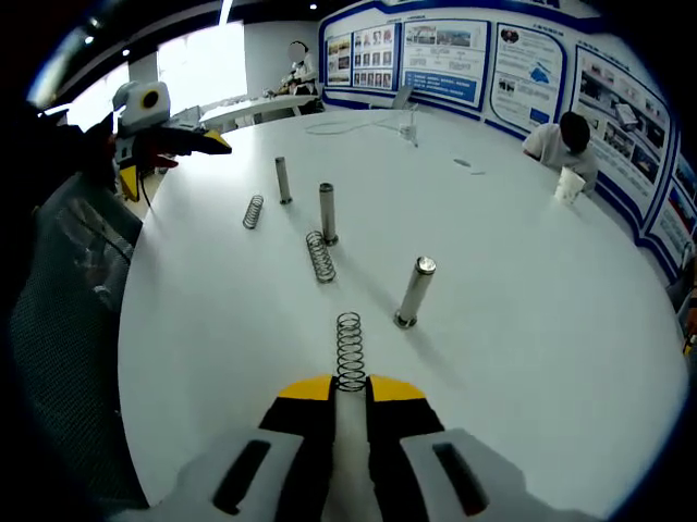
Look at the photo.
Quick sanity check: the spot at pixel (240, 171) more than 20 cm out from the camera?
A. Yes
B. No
A
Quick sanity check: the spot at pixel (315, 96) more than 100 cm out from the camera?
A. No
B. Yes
B
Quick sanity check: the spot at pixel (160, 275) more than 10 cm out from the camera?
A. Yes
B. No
A
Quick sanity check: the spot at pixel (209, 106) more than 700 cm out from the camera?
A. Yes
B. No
B
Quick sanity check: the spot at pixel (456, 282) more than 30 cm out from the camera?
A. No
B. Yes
A
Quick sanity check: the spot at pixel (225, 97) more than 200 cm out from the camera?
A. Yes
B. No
A
